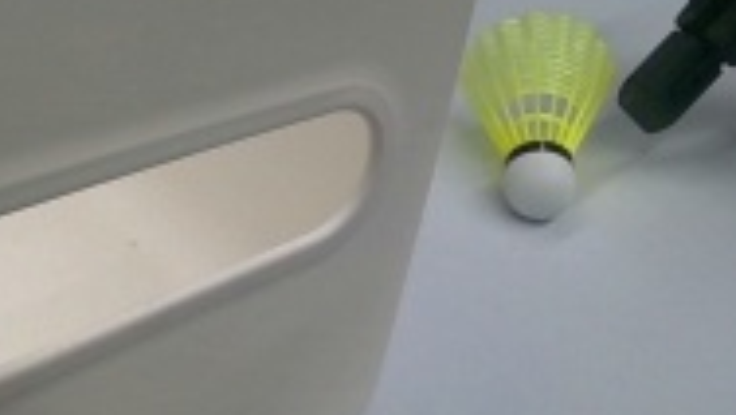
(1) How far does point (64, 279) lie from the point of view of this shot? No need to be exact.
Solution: 27 cm
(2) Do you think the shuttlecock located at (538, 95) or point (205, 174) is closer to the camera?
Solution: Point (205, 174)
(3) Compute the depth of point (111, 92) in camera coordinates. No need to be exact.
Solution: 11 cm
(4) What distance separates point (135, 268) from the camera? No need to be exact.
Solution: 28 cm
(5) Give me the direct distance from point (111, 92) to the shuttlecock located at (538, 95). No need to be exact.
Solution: 25 cm
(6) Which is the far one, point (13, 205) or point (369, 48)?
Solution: Point (369, 48)
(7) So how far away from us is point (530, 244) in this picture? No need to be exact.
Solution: 32 cm
